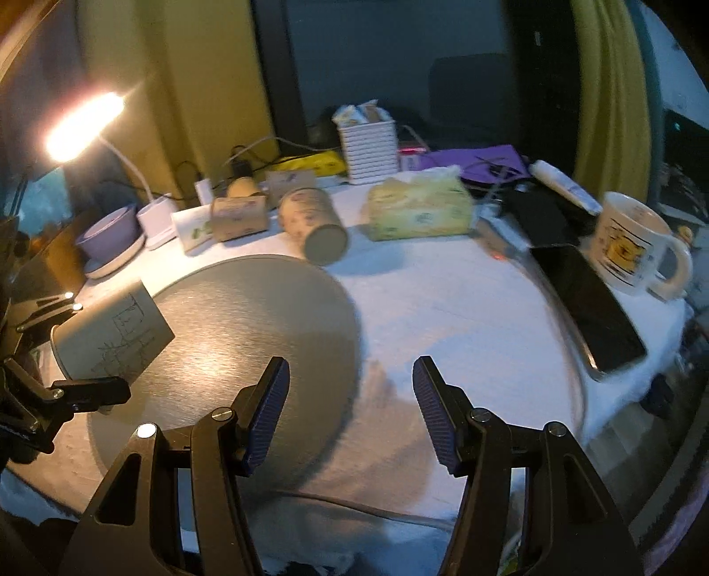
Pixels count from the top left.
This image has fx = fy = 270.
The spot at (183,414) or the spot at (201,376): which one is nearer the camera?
I'd say the spot at (183,414).
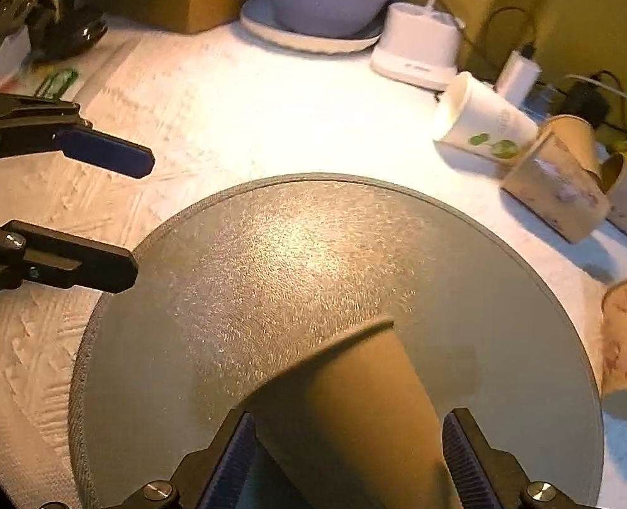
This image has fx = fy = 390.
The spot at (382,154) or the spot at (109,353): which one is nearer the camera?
I'd say the spot at (109,353).
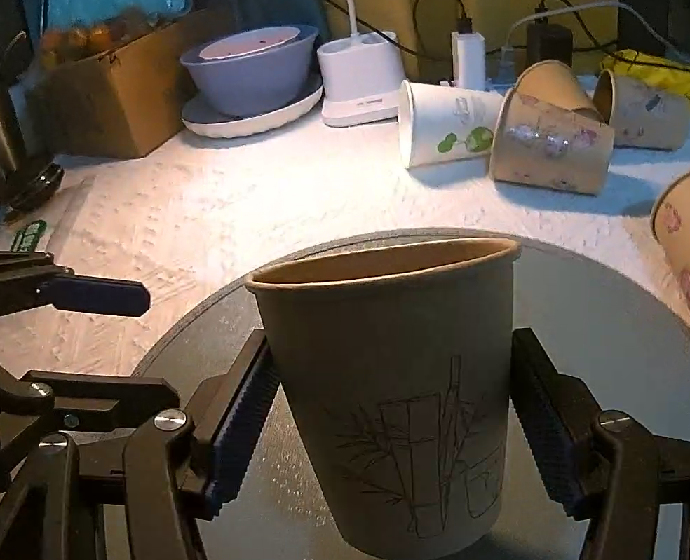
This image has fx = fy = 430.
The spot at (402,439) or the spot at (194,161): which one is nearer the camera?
I'd say the spot at (402,439).
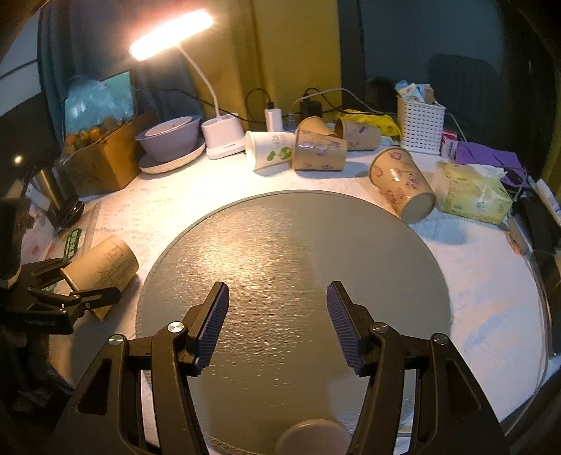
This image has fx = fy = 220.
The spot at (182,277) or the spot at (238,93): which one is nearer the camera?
I'd say the spot at (182,277).
